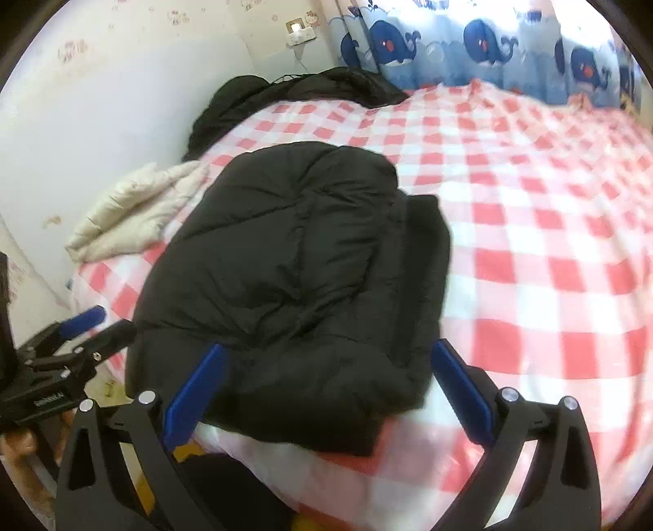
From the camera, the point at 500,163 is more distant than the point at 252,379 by 29 centimetres.
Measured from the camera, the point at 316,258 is 15 centimetres away.
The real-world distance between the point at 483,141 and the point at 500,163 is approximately 13 centimetres.
